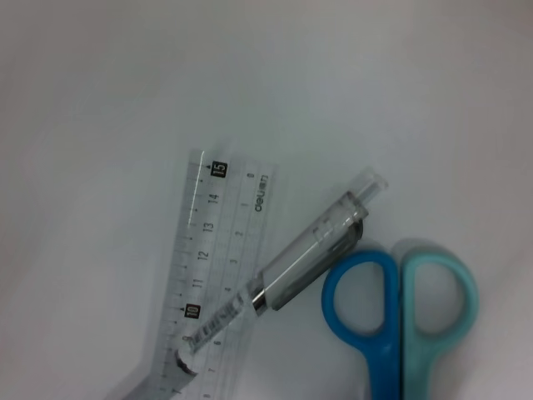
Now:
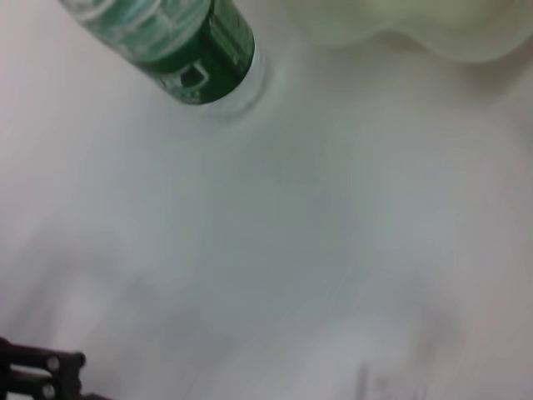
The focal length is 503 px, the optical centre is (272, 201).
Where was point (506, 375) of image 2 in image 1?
[362, 127]
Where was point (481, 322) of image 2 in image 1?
[339, 61]
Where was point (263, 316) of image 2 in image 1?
[48, 56]
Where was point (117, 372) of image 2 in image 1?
out of view
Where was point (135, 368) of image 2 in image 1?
out of view
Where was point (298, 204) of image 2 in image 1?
out of view
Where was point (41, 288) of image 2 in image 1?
out of view
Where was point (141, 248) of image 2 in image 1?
out of view
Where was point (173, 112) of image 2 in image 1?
out of view
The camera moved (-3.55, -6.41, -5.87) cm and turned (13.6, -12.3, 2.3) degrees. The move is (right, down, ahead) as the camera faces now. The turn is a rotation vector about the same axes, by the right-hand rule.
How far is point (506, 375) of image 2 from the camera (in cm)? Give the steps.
Same point in image 1: (362, 127)
Lens distortion: small
With the camera's turn undone = (362, 127) rotated by (-13.6, 12.3, -2.3) degrees = (478, 241)
Disparity in y = 241 - 375 = -134 px
Pixels from centre = 241 - 201 = 40 px
Depth = (focal length * move down - pixels from centre * move ahead) / disparity = (503 * (-6.41) - 40 * (-5.87)) / (-134) = (-3224.23 - (-234.8)) / (-134) = -2989.43 / (-134) = 22.3 cm
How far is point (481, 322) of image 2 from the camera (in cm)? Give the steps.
Same point in image 1: (339, 61)
Lens distortion: small
With the camera's turn undone = (339, 61) rotated by (-13.6, 12.3, -2.3) degrees = (446, 176)
Disparity in y = 176 - 322 = -146 px
Pixels from centre = 176 - 201 = -25 px
Depth = (focal length * move down - pixels from centre * move ahead) / disparity = (503 * (-6.41) - (-25) * (-5.87)) / (-146) = (-3224.23 - 146.75) / (-146) = -3370.98 / (-146) = 23.1 cm
